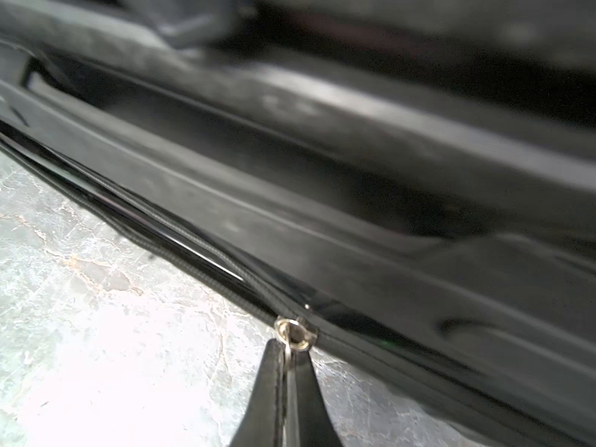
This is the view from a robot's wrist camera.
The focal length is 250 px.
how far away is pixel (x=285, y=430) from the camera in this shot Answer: 2.6 inches
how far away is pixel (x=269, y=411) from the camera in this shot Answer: 2.6 inches
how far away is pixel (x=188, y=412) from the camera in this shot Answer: 6.2 inches
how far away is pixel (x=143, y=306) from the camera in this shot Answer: 7.4 inches
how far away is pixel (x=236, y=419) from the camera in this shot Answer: 6.2 inches
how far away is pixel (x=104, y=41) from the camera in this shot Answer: 2.1 inches
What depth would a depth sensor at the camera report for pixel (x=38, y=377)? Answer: 6.3 inches
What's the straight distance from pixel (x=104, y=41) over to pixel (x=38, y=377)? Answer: 8.4 inches
